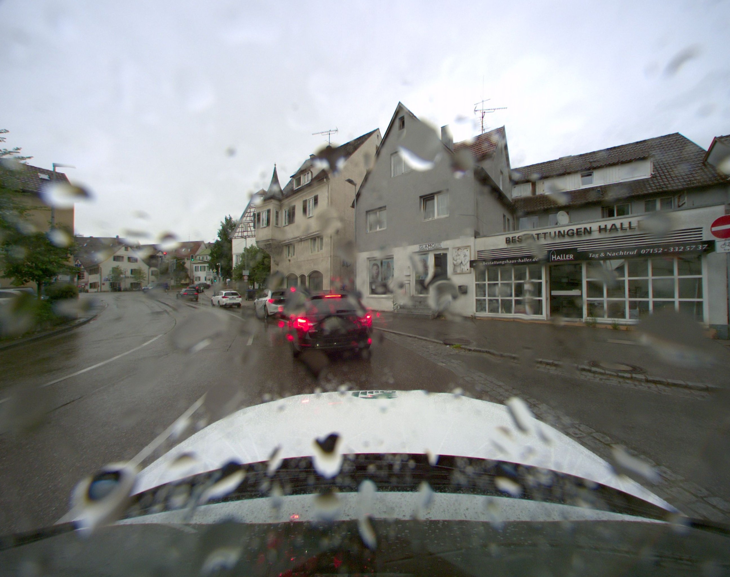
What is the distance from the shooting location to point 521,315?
10902 millimetres

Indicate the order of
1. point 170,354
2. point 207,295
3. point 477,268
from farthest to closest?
1. point 207,295
2. point 477,268
3. point 170,354

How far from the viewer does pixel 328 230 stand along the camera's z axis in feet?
63.5

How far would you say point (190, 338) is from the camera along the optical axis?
8743 millimetres

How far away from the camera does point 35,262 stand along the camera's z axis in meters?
10.6

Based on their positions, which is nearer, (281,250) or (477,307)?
(477,307)

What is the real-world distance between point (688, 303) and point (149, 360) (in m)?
15.0

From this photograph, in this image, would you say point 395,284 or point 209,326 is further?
point 395,284

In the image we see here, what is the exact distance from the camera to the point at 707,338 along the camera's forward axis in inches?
290

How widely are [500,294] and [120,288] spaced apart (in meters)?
82.6

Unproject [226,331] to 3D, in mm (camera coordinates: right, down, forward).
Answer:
(-5253, 1602, 9985)

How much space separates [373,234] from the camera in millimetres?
16649

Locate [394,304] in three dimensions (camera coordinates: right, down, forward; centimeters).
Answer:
(136, 96, 1555)

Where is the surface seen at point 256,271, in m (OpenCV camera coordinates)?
(-14.29, -1.88, 34.41)

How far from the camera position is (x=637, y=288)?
28.9ft

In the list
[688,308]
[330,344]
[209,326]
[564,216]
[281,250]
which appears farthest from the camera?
[281,250]

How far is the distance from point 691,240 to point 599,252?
2.23m

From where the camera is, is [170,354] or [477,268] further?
[477,268]

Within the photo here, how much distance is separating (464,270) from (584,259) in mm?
4495

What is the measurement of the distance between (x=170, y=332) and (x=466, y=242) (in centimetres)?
1282

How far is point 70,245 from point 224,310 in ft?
36.7

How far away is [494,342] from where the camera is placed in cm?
701

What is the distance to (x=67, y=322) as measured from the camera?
12.8 m
